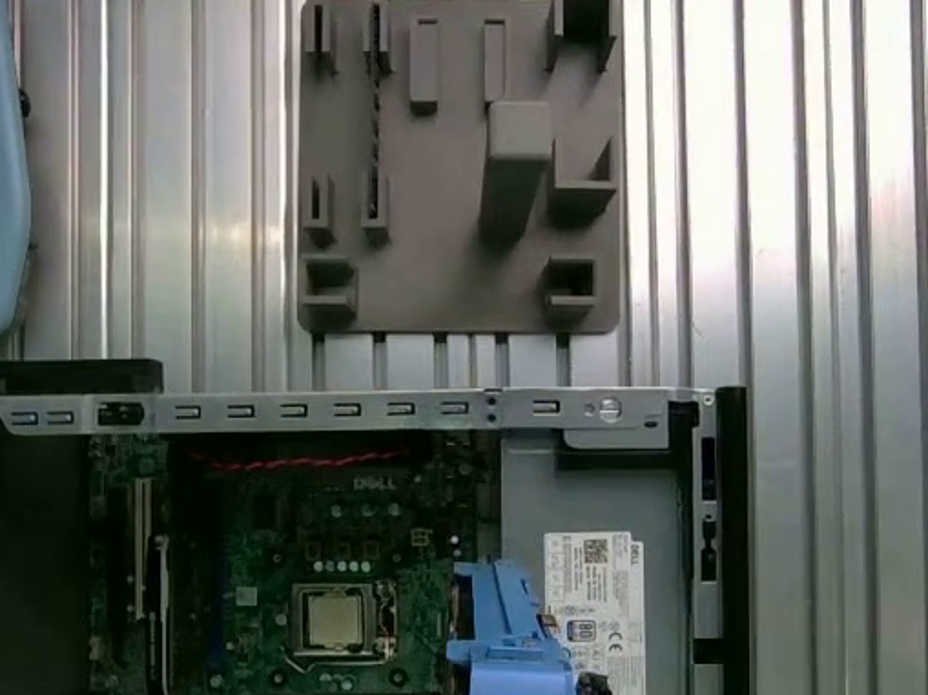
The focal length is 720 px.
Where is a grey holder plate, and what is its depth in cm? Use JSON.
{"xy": [464, 121], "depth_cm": 45.8}
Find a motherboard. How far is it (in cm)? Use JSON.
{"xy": [272, 571], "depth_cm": 45.1}
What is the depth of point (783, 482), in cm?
46.5
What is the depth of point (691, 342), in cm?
46.6
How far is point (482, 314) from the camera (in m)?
0.461
